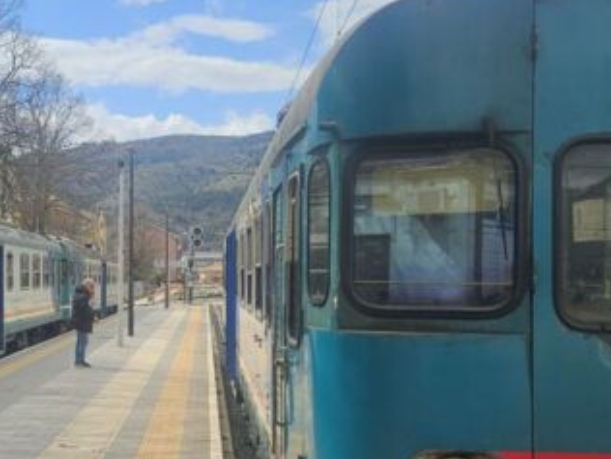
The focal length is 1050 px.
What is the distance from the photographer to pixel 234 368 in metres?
14.2

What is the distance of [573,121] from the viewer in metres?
4.07

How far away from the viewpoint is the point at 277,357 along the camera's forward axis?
621 centimetres

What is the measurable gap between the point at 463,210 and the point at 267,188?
130 inches

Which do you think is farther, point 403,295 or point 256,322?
point 256,322

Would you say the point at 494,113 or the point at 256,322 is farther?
the point at 256,322

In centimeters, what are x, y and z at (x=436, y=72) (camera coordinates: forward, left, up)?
(408, -48, 59)

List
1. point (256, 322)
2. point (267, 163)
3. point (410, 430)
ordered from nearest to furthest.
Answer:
point (410, 430) < point (267, 163) < point (256, 322)

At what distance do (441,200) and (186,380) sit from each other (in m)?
14.4

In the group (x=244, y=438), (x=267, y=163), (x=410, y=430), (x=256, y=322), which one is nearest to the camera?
(x=410, y=430)

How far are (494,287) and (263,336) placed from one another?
13.2 feet

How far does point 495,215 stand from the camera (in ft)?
13.4

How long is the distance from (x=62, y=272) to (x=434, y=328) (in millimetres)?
28770

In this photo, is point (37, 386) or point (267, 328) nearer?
point (267, 328)

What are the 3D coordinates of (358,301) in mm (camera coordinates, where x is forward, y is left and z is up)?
(4117, -199, -277)

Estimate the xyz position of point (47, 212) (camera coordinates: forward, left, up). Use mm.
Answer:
(54838, 13683, 931)

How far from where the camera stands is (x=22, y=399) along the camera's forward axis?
1446 centimetres

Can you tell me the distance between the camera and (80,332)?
19.3m

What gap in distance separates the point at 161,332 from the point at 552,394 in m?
28.8

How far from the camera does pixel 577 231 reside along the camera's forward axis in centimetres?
408

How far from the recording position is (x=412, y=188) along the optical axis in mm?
4134

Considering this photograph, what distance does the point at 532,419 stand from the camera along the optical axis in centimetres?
397

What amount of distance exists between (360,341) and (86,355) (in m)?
17.3
